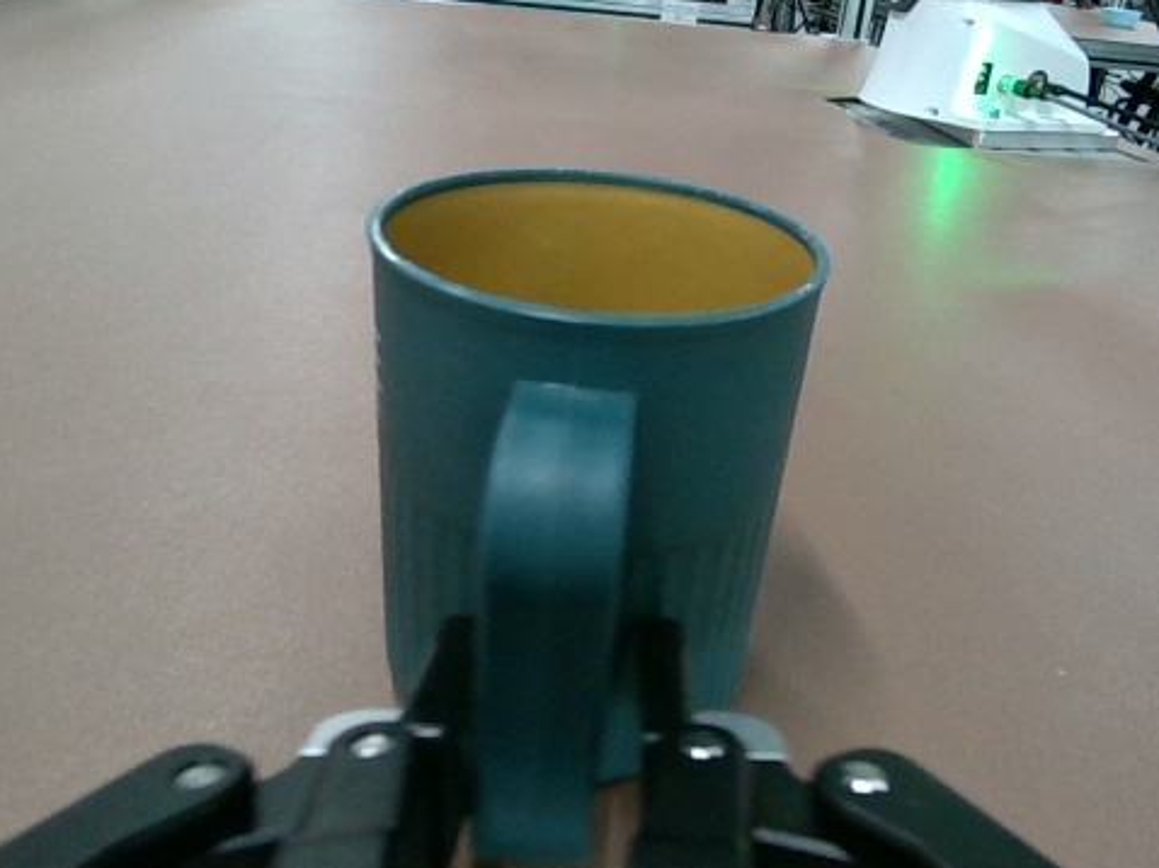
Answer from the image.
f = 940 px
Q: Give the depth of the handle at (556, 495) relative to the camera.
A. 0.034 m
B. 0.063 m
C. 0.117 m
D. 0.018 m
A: C. 0.117 m
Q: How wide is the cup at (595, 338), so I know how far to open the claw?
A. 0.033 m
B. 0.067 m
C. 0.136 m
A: B. 0.067 m
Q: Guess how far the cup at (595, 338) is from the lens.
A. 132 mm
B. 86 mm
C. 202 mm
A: A. 132 mm
